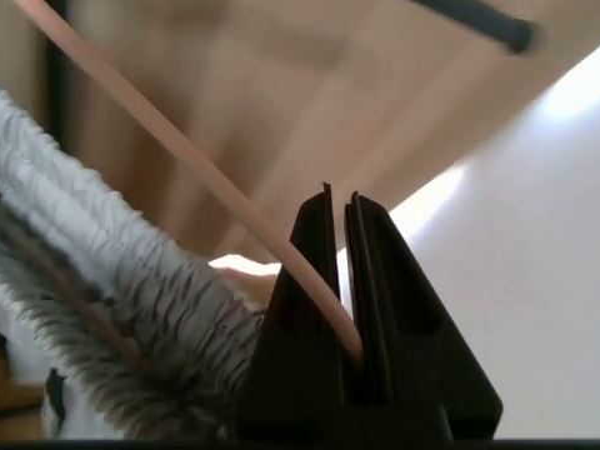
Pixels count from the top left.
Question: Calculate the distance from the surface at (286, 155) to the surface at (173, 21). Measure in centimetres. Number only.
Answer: 38

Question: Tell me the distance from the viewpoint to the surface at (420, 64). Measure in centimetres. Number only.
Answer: 68

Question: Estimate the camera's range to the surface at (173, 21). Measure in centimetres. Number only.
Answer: 50

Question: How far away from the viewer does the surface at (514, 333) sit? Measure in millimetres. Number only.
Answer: 764

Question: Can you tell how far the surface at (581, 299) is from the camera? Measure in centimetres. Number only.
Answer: 66

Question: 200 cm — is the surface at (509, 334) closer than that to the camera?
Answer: yep

